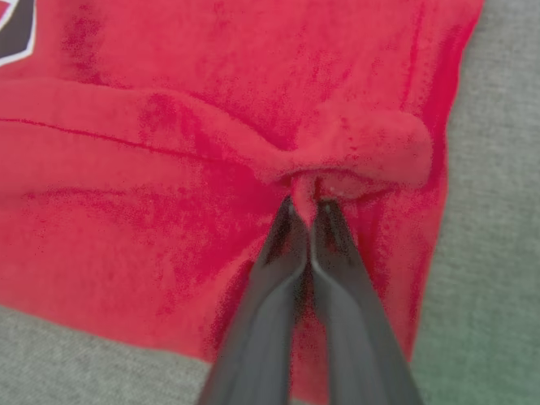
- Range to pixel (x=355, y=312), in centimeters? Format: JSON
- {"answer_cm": 6.8}
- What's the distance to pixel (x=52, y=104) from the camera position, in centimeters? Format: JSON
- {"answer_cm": 12.4}
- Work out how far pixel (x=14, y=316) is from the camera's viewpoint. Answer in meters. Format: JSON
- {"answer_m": 0.118}
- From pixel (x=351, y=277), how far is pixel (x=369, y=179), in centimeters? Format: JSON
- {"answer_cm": 3.2}
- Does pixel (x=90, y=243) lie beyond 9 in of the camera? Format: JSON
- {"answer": false}
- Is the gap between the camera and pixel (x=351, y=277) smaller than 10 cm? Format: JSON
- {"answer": true}
